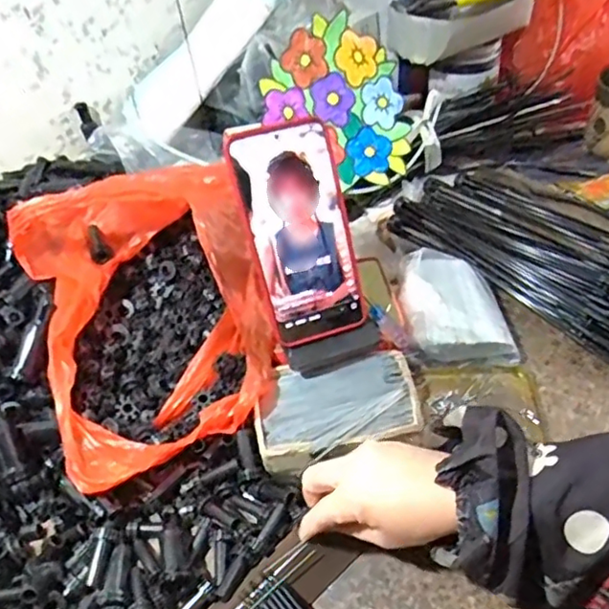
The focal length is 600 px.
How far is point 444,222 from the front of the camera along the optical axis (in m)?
0.63

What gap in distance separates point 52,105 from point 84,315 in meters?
0.31

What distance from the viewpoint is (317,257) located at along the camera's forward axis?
47.9 centimetres

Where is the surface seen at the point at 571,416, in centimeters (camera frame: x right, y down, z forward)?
(22.5, 9.4, 48.2)

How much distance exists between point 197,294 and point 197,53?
1.170ft

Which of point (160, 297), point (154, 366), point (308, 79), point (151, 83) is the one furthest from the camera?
point (151, 83)

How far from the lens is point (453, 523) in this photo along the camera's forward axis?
34.1 cm

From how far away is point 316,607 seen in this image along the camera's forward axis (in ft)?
1.30

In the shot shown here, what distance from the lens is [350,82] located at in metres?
0.67

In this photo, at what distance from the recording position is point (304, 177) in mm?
465

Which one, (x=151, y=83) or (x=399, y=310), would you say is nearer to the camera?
(x=399, y=310)

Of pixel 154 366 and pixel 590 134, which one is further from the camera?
pixel 590 134

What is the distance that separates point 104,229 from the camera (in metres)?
0.59

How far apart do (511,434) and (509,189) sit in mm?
422

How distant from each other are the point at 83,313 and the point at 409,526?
0.32 metres

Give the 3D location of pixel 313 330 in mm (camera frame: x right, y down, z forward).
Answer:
(9, 23, 493)

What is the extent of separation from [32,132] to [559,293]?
58.0 cm

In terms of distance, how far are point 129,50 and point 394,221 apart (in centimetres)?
35.8

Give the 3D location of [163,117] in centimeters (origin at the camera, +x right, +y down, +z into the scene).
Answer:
(-16.0, -21.3, 74.5)

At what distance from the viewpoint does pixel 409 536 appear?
34.8 centimetres

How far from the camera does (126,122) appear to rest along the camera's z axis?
2.440 feet

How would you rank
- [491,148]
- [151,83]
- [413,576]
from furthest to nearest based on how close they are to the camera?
[491,148]
[151,83]
[413,576]

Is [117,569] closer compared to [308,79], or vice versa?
[117,569]
